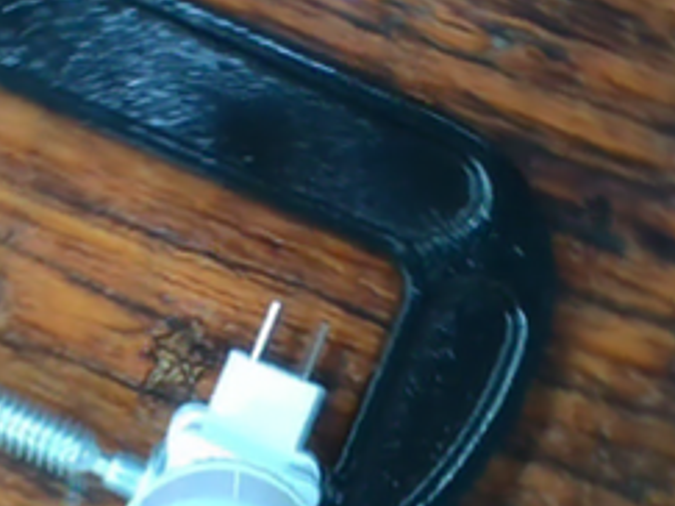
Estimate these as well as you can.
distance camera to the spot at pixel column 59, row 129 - 349 millimeters.
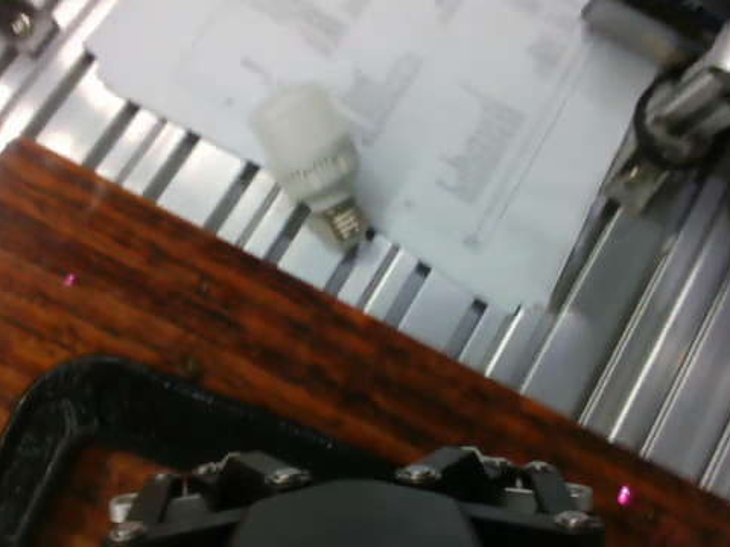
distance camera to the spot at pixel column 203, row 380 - 387 millimeters.
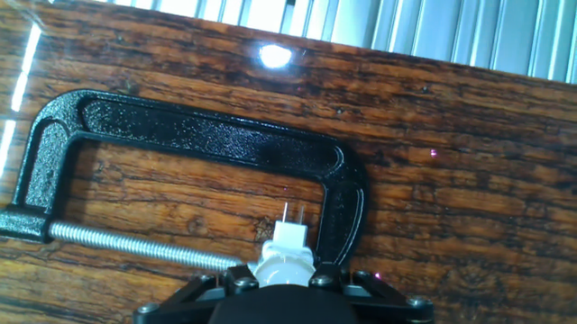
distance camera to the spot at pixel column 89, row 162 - 359 millimeters.
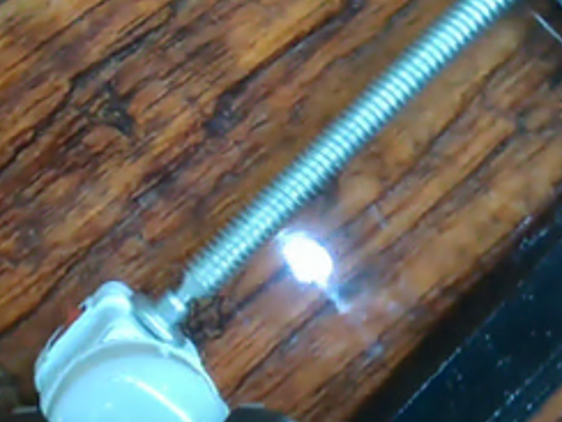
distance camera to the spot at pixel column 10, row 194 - 348 millimeters.
